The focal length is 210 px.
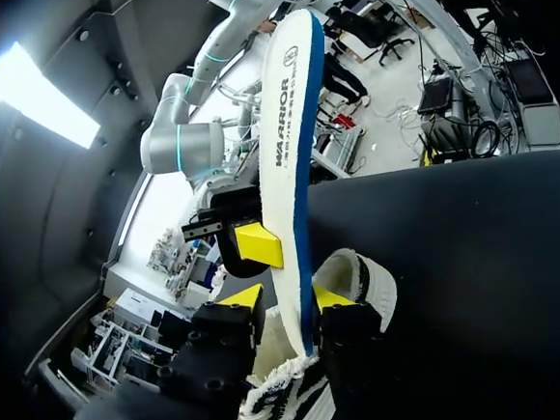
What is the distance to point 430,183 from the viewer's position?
0.163 m

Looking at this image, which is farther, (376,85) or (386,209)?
(376,85)

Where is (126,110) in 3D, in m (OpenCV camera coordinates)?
(-2.940, -1.908, 2.733)

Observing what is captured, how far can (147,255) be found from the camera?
4154mm

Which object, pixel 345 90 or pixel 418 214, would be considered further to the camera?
pixel 345 90

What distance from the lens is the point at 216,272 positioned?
148.0cm

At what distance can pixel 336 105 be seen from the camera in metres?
2.823

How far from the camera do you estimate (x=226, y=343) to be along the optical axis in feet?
0.215

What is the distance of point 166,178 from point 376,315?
5.007 metres

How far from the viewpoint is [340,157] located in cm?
171.2

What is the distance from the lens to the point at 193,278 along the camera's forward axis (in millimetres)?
4065

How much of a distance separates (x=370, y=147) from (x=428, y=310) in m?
1.823

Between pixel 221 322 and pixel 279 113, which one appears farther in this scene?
pixel 279 113

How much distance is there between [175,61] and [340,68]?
133.88 inches

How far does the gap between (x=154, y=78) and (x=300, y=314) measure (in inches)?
175.15

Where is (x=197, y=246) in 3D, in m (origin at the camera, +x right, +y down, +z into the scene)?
(-1.813, 0.794, 4.175)

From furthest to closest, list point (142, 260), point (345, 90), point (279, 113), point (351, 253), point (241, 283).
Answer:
point (142, 260) → point (345, 90) → point (241, 283) → point (351, 253) → point (279, 113)

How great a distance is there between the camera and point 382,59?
2110 millimetres

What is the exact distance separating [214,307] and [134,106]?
14.929 feet

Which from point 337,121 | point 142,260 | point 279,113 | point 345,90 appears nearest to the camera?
point 279,113

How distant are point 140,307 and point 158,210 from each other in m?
2.255

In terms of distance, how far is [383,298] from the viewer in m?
0.144

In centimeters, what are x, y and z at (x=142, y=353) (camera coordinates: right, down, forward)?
(-234.2, 237.6, 217.4)
